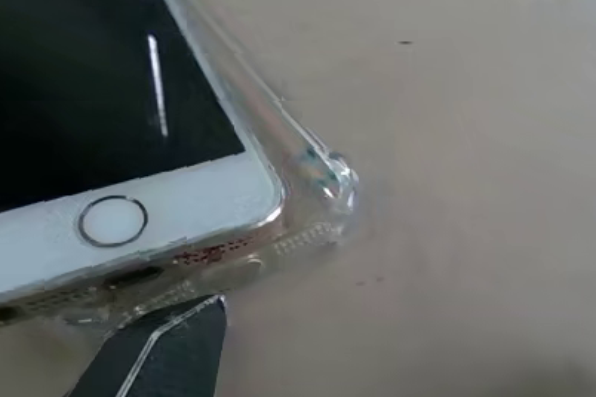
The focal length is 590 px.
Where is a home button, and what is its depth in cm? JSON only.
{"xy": [111, 221], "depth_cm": 10.2}
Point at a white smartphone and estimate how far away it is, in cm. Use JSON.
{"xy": [22, 193], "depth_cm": 10.4}
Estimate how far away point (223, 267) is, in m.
0.110
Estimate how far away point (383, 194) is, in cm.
12.8
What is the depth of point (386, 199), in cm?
12.7
